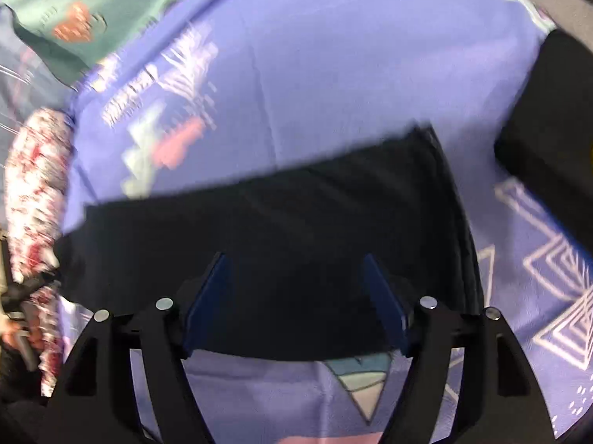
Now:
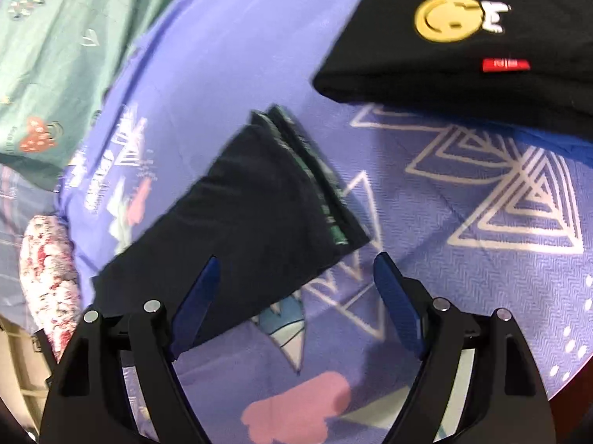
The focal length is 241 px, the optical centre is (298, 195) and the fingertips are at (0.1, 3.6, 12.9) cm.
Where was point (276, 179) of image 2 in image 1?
[416, 214]
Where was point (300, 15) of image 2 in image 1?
[451, 31]
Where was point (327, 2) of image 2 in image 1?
[482, 36]
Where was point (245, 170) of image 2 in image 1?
[381, 188]
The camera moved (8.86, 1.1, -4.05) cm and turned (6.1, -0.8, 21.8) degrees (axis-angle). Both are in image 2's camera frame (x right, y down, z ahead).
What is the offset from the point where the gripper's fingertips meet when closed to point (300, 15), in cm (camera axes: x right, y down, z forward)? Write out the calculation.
In image 1: (451, 31)
Lens distortion: too large to triangulate
Estimated depth ≈ 21.9 cm
Right of the camera ≈ 0.1 cm
Down from the camera ≈ -20.6 cm
From the fingertips = (right, down, depth) - fingertips = (0.1, -20.6, 21.9) - (0.1, 3.6, 12.9) = (0.0, -24.2, 9.0) cm
Would closing now pinch that exact spot? no
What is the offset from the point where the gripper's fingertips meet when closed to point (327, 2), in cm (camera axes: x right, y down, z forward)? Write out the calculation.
In image 1: (482, 36)
Lens distortion: too large to triangulate
Estimated depth ≈ 20.5 cm
Right of the camera ≈ 3.2 cm
Down from the camera ≈ -21.7 cm
From the fingertips = (right, down, depth) - fingertips = (3.2, -21.7, 20.5) - (0.1, 3.6, 12.9) = (3.1, -25.3, 7.6) cm
Would closing now pinch that exact spot? no
